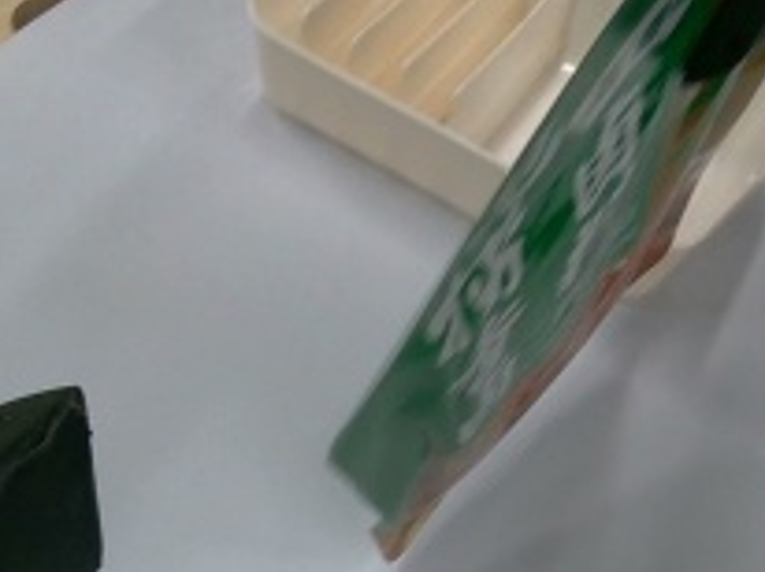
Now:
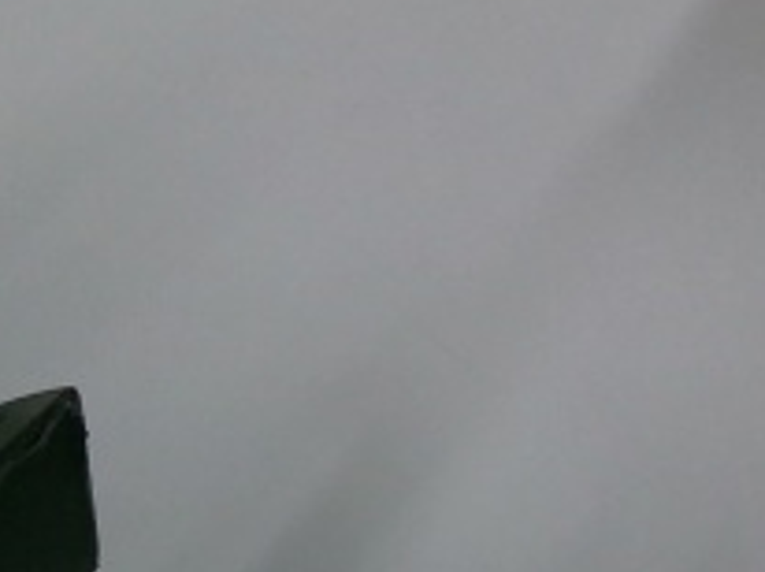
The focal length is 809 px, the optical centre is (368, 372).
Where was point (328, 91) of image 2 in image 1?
[180, 460]
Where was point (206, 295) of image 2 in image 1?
out of view
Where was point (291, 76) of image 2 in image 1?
[150, 452]
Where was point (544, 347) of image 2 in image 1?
out of view
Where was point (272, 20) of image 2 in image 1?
[131, 403]
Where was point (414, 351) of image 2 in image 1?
out of view
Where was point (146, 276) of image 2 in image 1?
out of view
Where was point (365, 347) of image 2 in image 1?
out of view
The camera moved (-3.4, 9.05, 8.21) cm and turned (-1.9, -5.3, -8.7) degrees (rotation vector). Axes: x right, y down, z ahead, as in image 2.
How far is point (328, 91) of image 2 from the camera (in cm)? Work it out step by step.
In image 1: (180, 460)
Lens distortion: small
With the camera's turn undone = (180, 460) rotated by (1.9, 5.3, 8.7) degrees = (249, 409)
Parallax in y = 409 - 91 = 318 px
Pixels from centre = 409 - 372 = 37 px
Depth = (focal length × move down - pixels from centre × move ahead) / parallax = (809 × 9.05 - 37 × 8.21) / 318 = (7321.45 - 303.77) / 318 = 7017.68 / 318 = 22.1 cm
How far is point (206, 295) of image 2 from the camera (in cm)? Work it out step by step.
In image 1: out of view, so can't triangulate
Estimated depth ≈ 18.8 cm
